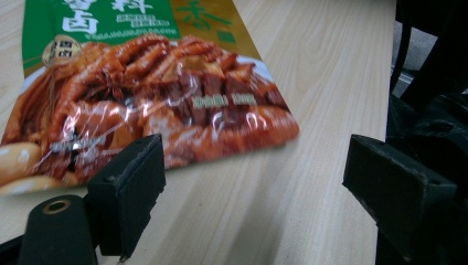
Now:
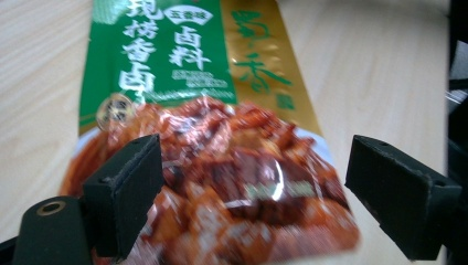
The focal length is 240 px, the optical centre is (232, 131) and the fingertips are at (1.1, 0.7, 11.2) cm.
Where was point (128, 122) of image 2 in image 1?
[75, 57]
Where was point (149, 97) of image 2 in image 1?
[94, 37]
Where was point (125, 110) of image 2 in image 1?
[70, 49]
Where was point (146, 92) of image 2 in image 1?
[90, 33]
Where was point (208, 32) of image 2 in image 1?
out of view
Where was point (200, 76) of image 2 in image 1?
[143, 18]
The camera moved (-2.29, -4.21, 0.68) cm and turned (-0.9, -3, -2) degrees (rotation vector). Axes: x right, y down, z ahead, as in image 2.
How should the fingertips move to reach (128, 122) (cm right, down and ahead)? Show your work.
Same point in image 1: (75, 57)
Lens distortion: small
Without the rotation = (75, 57) rotated by (0.9, 3, 2) degrees = (94, 50)
Disparity in y = 50 - 122 = -72 px
Pixels from centre = 50 - 131 = -81 px
Depth = (focal length * move down - pixels from centre * move ahead) / disparity = (240 * (-4.21) - (-81) * 0.68) / (-72) = (-1010.4 - (-55.08)) / (-72) = -955.32 / (-72) = 13.3 cm
Right of the camera = (x - centre x) * depth / focal length = (128 - 232) * 13.3 / 240 = -5.8 cm
Down from the camera = (y - centre y) * depth / focal length = (122 - 131) * 13.3 / 240 = -0.5 cm
From the fingertips = (right, down, depth) - fingertips = (-5.8, -0.5, 13.3) - (1.1, 0.7, 11.2) = (-6.9, -1.2, 2.1) cm
Between the fingers? no
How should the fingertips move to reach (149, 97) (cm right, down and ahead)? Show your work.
Same point in image 1: (94, 37)
Lens distortion: small
Without the rotation = (94, 37) rotated by (0.9, 3, 2) degrees = (113, 31)
Disparity in y = 31 - 97 = -66 px
Pixels from centre = 31 - 131 = -100 px
Depth = (focal length * move down - pixels from centre * move ahead) / disparity = (240 * (-4.21) - (-100) * 0.68) / (-66) = (-1010.4 - (-68)) / (-66) = -942.4 / (-66) = 14.3 cm
Right of the camera = (x - centre x) * depth / focal length = (149 - 232) * 14.3 / 240 = -4.9 cm
Down from the camera = (y - centre y) * depth / focal length = (97 - 131) * 14.3 / 240 = -2.0 cm
From the fingertips = (right, down, depth) - fingertips = (-4.9, -2.0, 14.3) - (1.1, 0.7, 11.2) = (-6.0, -2.7, 3.1) cm
Between the fingers? no
